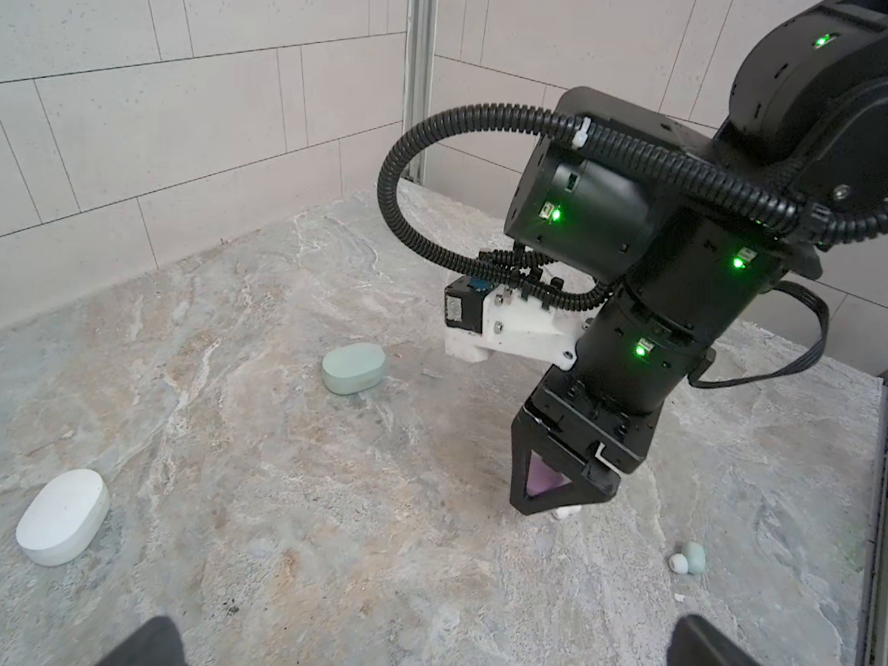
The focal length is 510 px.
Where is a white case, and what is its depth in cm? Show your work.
Position in the image: (61, 516)
Edge pixels: (35, 497), (94, 536)
Apparent size = sqrt((94 - 35)^2 + (536 - 497)^2) = 71 px
Actual size: about 4.6 cm
Distance = focal length * actual size / apparent size = 510 * 4.6 / 71 = 33.0 cm
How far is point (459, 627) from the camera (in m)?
0.309
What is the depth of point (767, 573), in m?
0.362
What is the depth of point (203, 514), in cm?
35.0
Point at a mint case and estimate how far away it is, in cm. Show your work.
Position in the image: (356, 369)
Edge pixels: (323, 376), (386, 361)
Apparent size = sqrt((386 - 323)^2 + (376 - 361)^2) = 65 px
Actual size: about 5.8 cm
Distance = focal length * actual size / apparent size = 510 * 5.8 / 65 = 45.5 cm
